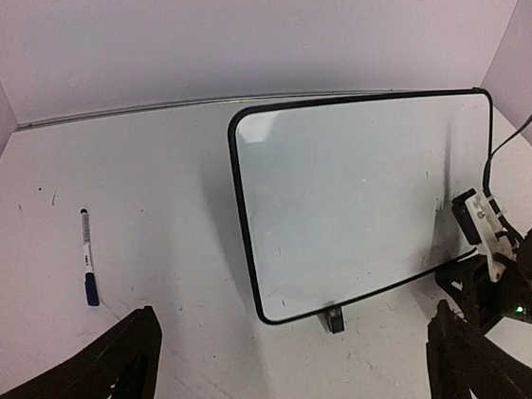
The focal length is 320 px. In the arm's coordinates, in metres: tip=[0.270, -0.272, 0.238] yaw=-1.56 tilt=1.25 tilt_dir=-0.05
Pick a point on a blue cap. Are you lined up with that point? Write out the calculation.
Blue cap: pixel (92, 290)
Spot straight below the gripper: (256, 393)
Error right in the image ~ -0.198 m
Error up in the image ~ 0.086 m
Image right, in the arm's axes = (cos(yaw), sin(yaw)) = (cos(-1.56), sin(-1.56)) = (0.011, -1.000)
Image up, in the arm's axes = (-sin(yaw), cos(yaw)) = (1.000, 0.011)
Move = error right * image right + error up * image up = -0.198 * (0.011, -1.000) + 0.086 * (1.000, 0.011) = (0.084, 0.199) m
New position = tip + move = (0.270, -0.272) + (0.084, 0.199) = (0.354, -0.073) m
Length of the move = sqrt(0.084**2 + 0.199**2) = 0.216 m
Lined up (within 0.02 m)? 0.216 >= 0.02, so no
